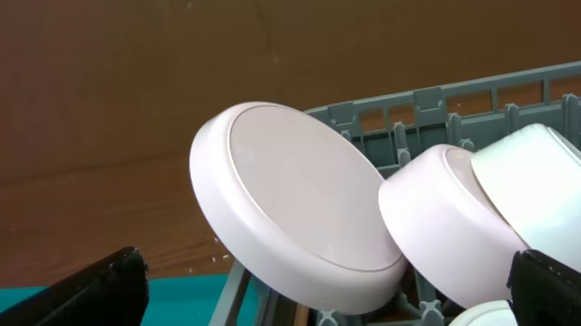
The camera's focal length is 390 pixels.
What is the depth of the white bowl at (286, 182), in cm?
26.1
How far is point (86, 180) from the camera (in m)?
0.674
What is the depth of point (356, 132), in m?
0.444
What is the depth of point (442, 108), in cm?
42.1
